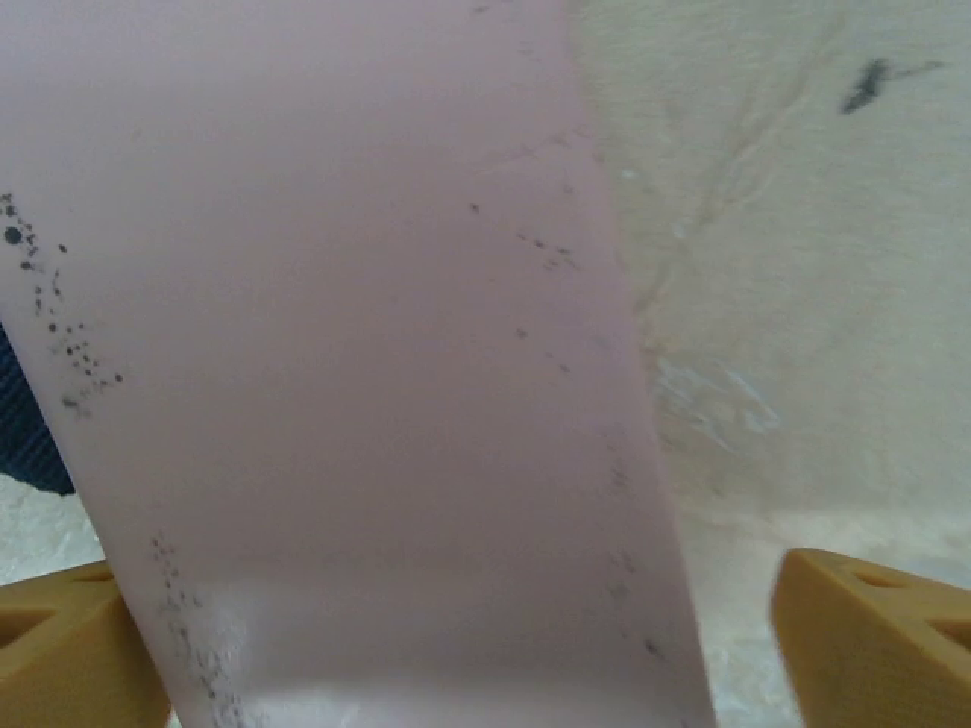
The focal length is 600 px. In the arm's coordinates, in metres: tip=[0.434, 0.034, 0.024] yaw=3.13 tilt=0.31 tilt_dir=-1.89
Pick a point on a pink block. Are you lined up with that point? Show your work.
Pink block: pixel (349, 304)
Spot straight below the gripper: (486, 575)
Gap right in the picture ≈ -0.017 m
Gap up in the picture ≈ 0.045 m
Picture right, in the arm's axes = (cos(yaw), sin(yaw)) = (cos(3.13), sin(3.13)) = (-1.000, 0.012)
Picture up, in the arm's axes = (-sin(yaw), cos(yaw)) = (-0.012, -1.000)
Move = gap right × picture right + gap up × picture up = -0.017 × (-1.000, 0.012) + 0.045 × (-0.012, -1.000) = (0.016, -0.045) m
Goal = tip + move = (0.434, 0.034) + (0.016, -0.045) = (0.450, -0.011) m
Length of the move = √(0.016² + (-0.045)²) = 0.048 m
Lined up (within 0.02 m)? 0.048 ≥ 0.02, so no
